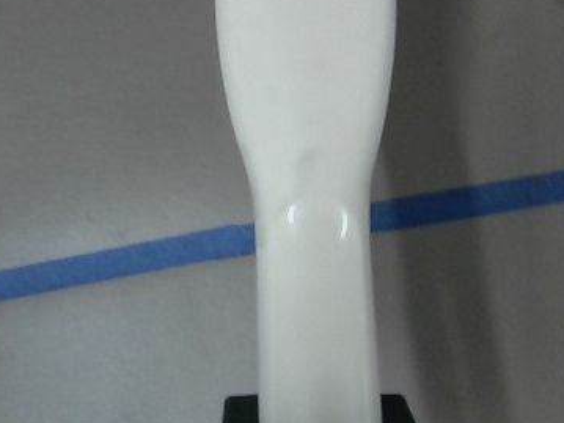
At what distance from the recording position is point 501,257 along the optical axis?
0.790ft

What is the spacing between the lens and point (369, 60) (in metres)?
0.14

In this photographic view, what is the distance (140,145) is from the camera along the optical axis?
247mm

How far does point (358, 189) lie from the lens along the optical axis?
0.15 metres

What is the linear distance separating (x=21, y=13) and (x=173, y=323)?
119mm

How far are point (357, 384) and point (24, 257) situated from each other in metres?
0.15

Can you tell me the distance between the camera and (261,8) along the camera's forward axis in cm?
14.4

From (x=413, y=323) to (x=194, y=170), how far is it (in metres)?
0.09

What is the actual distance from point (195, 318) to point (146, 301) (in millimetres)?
18

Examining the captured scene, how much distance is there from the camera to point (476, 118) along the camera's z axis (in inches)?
9.47

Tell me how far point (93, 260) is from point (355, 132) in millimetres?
134

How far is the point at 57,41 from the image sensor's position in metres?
0.25

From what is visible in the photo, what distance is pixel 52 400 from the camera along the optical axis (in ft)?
0.83

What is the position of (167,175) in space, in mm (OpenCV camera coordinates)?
(-39, -12, 247)

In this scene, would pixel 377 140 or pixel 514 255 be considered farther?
pixel 514 255

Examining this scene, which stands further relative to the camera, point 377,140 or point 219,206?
point 219,206

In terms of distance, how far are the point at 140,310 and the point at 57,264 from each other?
1.29 inches

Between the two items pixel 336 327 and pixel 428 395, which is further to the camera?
pixel 428 395

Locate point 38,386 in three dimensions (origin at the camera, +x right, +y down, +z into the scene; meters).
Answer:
(-0.084, 0.060, 0.252)

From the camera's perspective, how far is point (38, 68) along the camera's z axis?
24.8 cm

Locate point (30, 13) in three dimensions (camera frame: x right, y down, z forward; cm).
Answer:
(-8.7, -6.9, 24.8)
